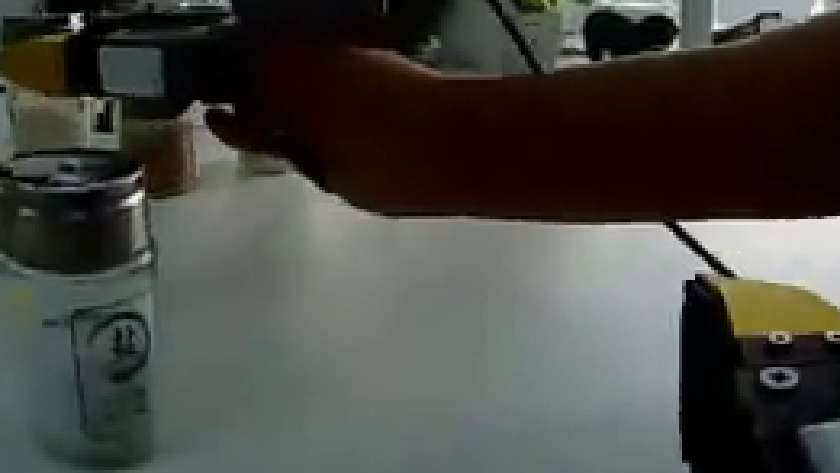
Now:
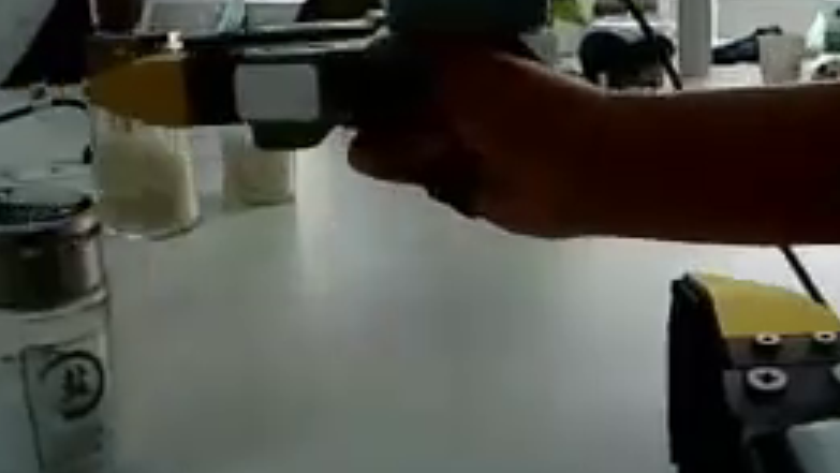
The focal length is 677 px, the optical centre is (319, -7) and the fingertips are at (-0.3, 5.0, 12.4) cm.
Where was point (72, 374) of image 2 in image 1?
[121, 335]
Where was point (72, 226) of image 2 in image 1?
[121, 188]
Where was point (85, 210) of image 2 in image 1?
[134, 173]
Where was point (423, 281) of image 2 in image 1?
[432, 259]
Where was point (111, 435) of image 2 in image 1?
[150, 400]
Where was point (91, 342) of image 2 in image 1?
[139, 304]
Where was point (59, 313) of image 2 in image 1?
[106, 276]
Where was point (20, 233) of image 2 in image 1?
[70, 194]
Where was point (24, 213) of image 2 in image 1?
[74, 175]
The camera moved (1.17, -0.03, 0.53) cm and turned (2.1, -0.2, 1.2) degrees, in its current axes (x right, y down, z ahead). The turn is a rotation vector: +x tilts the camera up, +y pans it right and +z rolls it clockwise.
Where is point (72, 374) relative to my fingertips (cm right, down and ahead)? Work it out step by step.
Match in image 1: (121, 335)
Lens distortion: too large to triangulate
Depth by eye: about 14.5 cm
Right of the camera: about -6.3 cm
Down from the camera: about 9.8 cm
From the fingertips = (right, down, depth) - fingertips = (-6.3, 9.8, 14.5) - (-0.3, 5.0, 12.4) = (-6.0, 4.8, 2.1) cm
Between the fingers? no
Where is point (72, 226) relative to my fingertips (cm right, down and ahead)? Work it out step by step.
Match in image 1: (121, 188)
Lens distortion: too large to triangulate
Depth by eye: about 15.6 cm
Right of the camera: about -6.2 cm
Down from the camera: about 5.9 cm
From the fingertips = (right, down, depth) - fingertips = (-6.2, 5.9, 15.6) - (-0.3, 5.0, 12.4) = (-5.9, 0.9, 3.2) cm
Between the fingers? no
